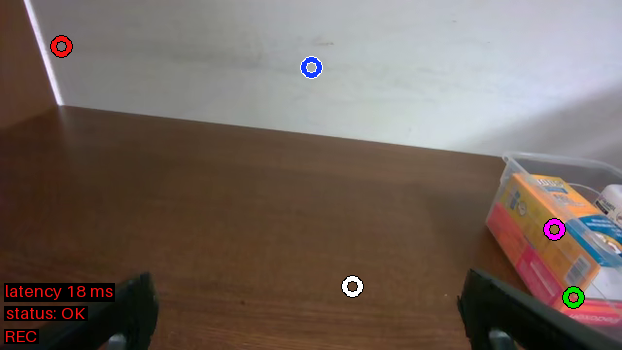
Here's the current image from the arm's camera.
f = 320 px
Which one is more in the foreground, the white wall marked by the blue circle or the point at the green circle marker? The point at the green circle marker
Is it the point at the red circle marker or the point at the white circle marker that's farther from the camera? The point at the red circle marker
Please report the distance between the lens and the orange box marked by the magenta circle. 30.1 centimeters
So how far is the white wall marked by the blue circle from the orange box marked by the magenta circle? 44.3 centimeters
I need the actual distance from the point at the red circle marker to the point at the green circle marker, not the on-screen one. 86.4 centimeters
